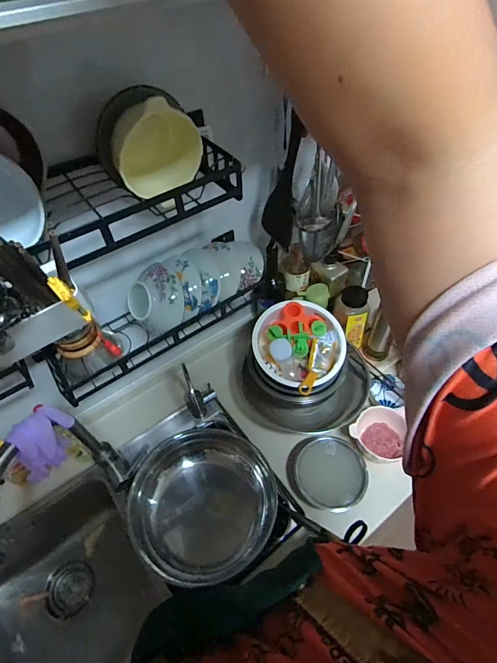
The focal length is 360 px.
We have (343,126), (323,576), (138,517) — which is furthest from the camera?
(138,517)

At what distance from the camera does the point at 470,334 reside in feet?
0.475

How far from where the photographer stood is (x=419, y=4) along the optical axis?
12.0 cm

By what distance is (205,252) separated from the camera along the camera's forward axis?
2.262ft

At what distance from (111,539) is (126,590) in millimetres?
127

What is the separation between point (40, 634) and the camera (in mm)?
824

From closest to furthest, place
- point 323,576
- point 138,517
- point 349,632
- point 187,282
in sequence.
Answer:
point 349,632 → point 323,576 → point 187,282 → point 138,517

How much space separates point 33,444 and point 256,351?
45.2 centimetres

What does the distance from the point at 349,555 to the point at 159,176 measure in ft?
1.739

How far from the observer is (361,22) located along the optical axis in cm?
12.4

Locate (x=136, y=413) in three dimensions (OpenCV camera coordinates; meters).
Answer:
(-0.291, 0.213, 0.924)

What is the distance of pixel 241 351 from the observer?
1.000 metres

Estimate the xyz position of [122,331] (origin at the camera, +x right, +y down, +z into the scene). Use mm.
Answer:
(-261, -1, 733)

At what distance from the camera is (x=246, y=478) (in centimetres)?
78.6

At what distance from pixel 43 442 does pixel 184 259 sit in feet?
1.244

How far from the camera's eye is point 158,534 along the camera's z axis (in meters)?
0.744

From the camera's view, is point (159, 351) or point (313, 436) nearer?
point (159, 351)

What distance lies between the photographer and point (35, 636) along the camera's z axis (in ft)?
2.689

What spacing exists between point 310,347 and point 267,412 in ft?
0.674

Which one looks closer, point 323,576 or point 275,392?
point 323,576

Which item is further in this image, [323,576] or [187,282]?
[187,282]

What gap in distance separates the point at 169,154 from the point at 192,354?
1.800 feet

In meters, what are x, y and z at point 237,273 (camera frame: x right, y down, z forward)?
(-0.022, -0.114, 0.698)
